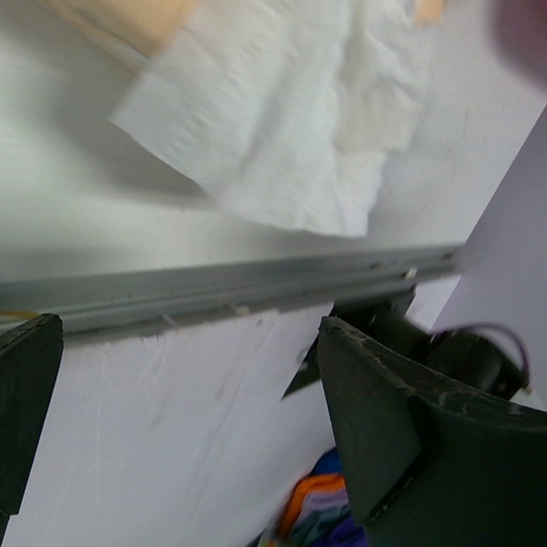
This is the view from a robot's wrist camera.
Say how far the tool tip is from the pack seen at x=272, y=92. Around 7.4 cm to the pack seen at x=272, y=92.
